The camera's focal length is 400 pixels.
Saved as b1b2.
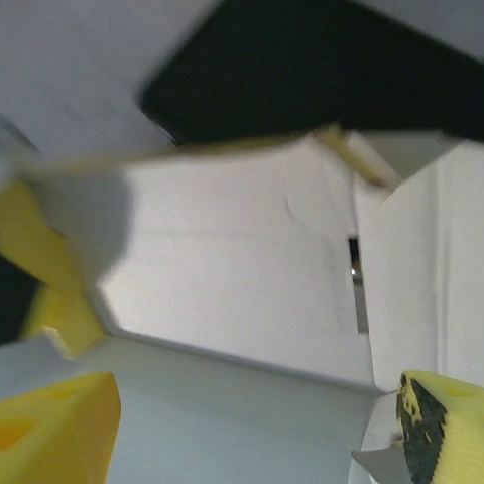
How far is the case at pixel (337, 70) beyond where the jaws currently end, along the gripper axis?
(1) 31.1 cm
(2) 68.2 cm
1
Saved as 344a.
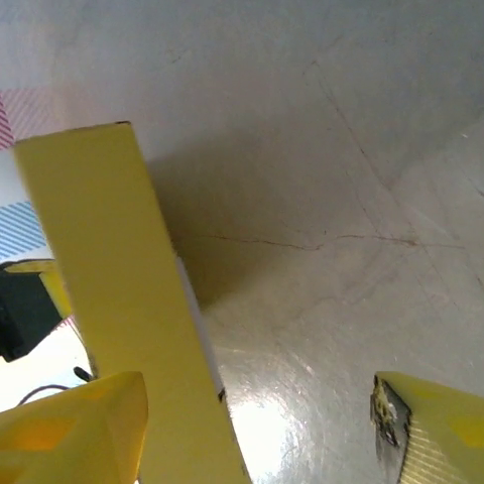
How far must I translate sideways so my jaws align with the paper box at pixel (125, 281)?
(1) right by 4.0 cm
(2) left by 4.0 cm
2
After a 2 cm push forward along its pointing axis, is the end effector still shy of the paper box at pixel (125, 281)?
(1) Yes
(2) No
1
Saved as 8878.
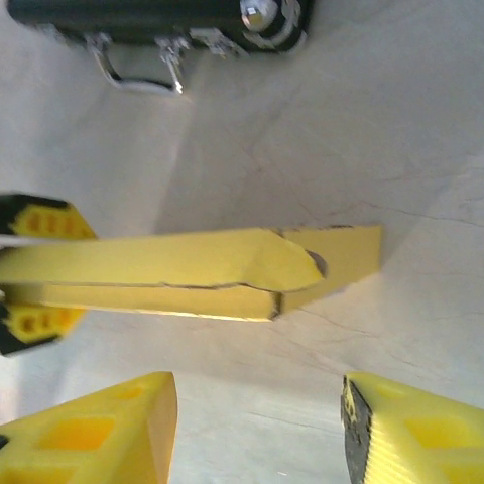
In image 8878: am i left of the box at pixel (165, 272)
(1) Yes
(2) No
2
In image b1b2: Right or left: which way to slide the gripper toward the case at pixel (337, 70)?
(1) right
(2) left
1
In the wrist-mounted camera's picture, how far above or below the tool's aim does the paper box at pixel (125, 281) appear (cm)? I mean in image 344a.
Up by 0.8 cm.
